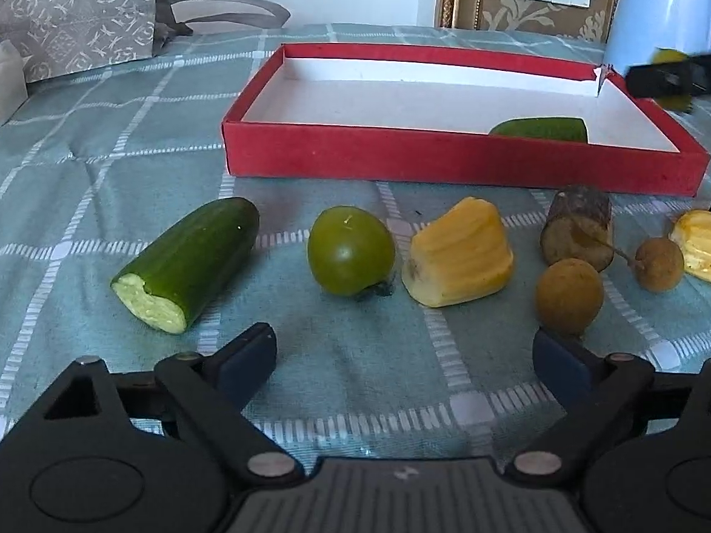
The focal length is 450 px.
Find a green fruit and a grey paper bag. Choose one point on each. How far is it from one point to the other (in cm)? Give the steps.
Green fruit: at (351, 255), depth: about 16.7 cm
Grey paper bag: at (82, 17), depth: about 37.4 cm
Gap in the image plane: about 41.9 cm
Depth gap = 37.4 - 16.7 = 20.7 cm
Straight-line distance = sqrt(gap in the image plane^2 + depth gap^2) = sqrt(41.9^2 + 20.7^2) = 46.7 cm
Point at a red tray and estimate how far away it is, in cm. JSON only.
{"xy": [324, 110], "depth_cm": 33.1}
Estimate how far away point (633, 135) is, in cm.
34.8
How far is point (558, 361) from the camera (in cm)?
11.6
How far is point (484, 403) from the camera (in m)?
0.14
